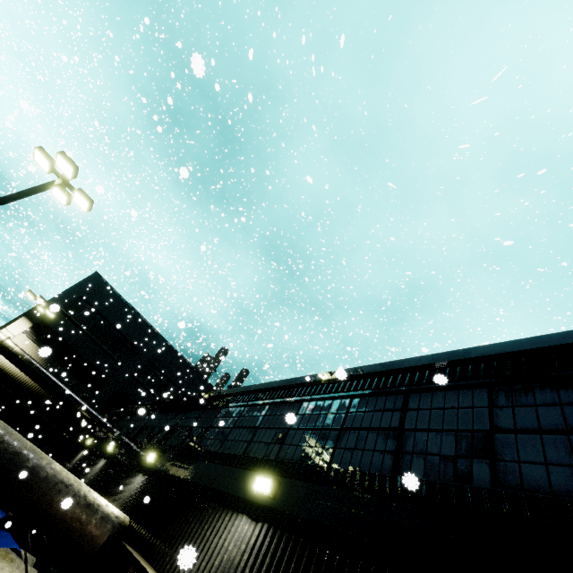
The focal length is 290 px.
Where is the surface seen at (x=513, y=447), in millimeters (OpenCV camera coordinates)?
(2627, 1860, 3316)

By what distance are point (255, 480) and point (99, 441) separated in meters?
15.8

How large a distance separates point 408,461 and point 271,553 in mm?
2357

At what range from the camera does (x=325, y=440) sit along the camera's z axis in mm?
5305

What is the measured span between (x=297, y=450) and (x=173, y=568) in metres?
2.92

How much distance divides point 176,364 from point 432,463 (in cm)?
2786

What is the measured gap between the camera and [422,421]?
14.2 ft

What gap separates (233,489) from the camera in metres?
5.71

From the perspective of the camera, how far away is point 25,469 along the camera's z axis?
20.7 ft

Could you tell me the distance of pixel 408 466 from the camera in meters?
3.94

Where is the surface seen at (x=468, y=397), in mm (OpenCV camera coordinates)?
(2638, 1601, 4148)

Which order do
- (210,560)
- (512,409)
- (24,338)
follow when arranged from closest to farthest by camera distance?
(512,409), (210,560), (24,338)

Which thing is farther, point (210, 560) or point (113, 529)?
point (113, 529)

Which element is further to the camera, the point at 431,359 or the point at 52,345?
the point at 52,345

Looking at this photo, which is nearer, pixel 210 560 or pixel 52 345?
pixel 210 560

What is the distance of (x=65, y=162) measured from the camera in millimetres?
9672

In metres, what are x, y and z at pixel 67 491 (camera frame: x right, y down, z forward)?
(-5.09, 4.78, 6.66)

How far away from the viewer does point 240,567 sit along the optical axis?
424 cm

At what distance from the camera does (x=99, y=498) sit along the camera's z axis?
283 inches

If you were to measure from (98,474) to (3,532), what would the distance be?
12.6ft

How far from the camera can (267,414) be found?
7.34m

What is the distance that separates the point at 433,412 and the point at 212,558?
14.1 feet

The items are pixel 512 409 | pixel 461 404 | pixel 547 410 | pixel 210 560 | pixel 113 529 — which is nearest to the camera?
pixel 547 410
